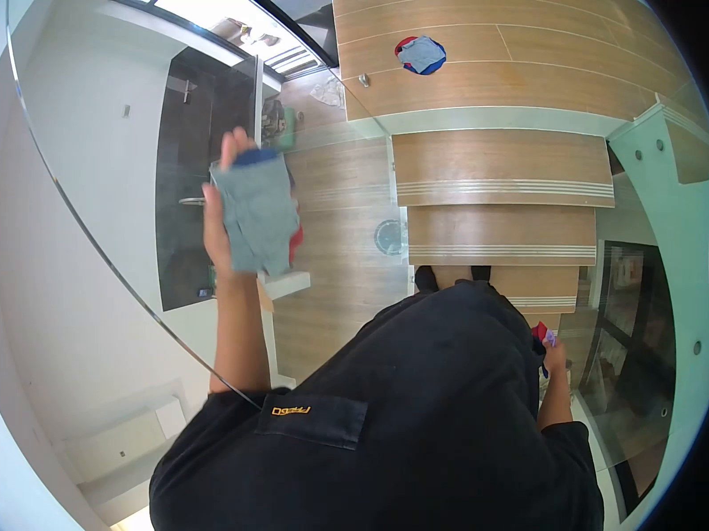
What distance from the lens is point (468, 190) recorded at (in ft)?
2.820

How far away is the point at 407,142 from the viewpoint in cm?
91.4

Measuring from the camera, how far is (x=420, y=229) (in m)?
1.141

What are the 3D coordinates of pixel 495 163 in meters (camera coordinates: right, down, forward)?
(0.502, -0.344, 0.813)

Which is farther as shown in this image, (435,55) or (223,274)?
(435,55)

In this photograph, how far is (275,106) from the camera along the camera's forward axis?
2.281 meters

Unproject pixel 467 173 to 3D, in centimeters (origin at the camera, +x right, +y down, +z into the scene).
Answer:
(40.1, -31.2, 85.6)

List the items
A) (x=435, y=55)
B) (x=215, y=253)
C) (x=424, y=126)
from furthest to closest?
(x=424, y=126)
(x=435, y=55)
(x=215, y=253)

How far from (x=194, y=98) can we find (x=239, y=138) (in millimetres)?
2504

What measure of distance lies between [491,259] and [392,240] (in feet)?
4.019

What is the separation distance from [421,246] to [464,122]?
0.559 m

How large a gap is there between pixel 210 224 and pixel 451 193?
83.1 cm

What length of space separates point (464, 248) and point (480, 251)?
70 millimetres

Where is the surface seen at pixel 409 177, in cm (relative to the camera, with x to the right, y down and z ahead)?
(20.7, -31.7, 94.4)

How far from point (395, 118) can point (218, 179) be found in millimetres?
829

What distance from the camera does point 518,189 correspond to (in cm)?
79.0

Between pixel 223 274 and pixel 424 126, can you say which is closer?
pixel 223 274

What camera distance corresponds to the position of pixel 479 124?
0.802 m

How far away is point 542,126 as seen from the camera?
70.2cm

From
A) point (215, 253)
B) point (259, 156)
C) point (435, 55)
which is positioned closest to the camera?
point (215, 253)

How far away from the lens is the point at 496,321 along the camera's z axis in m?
0.387

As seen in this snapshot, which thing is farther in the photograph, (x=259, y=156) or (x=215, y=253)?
(x=259, y=156)

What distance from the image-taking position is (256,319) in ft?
1.117
